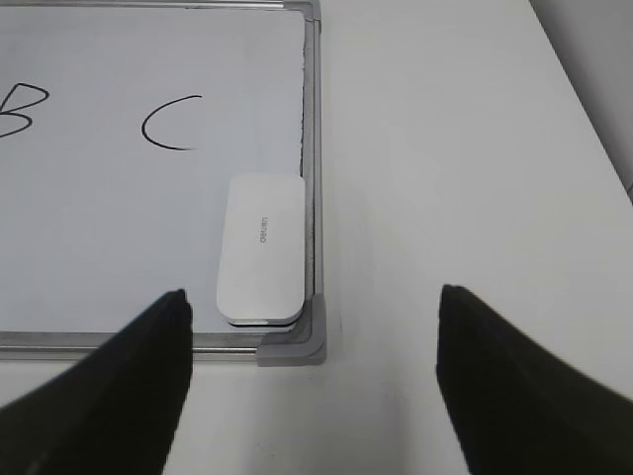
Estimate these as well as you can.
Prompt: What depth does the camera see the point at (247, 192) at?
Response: 39.5 centimeters.

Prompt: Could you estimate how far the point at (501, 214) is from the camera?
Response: 41.7 centimeters.

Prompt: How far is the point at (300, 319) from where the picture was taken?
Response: 34.2 centimeters.

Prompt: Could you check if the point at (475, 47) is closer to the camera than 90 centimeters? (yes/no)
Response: Yes.

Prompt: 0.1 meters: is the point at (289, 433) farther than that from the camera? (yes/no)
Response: Yes.

